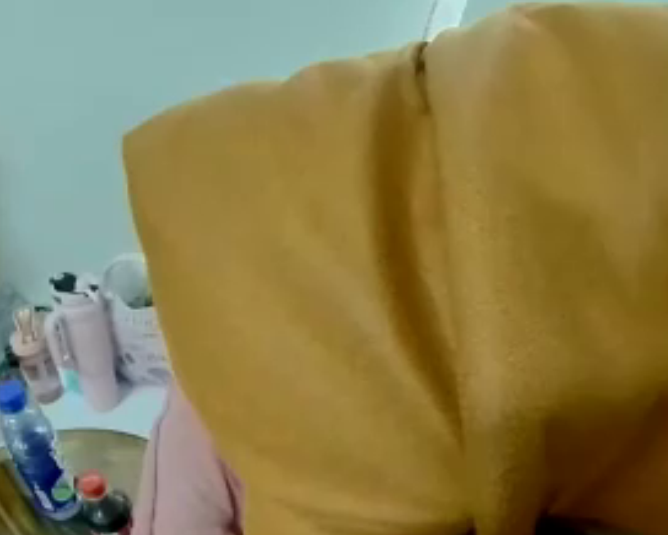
Prompt: depth of the point at (x=335, y=15)
In centimetres, please.
Response: 67.1 cm from the camera.

Prompt: depth of the point at (x=217, y=533)
In centimetres, please.
Response: 29.6 cm from the camera.

Prompt: depth of the point at (x=286, y=72)
In centimetres, please.
Response: 71.4 cm from the camera.

Prompt: depth of the point at (x=187, y=511)
In centimetres, please.
Response: 29.5 cm from the camera.

Prompt: depth of the point at (x=192, y=519)
In centimetres, please.
Response: 29.3 cm from the camera.

Prompt: depth of the point at (x=394, y=8)
In centimetres, please.
Response: 66.1 cm from the camera.

Prompt: Straight-line distance, the point at (x=394, y=8) to the point at (x=224, y=45), in centimetres?
Response: roughly 30.3 cm

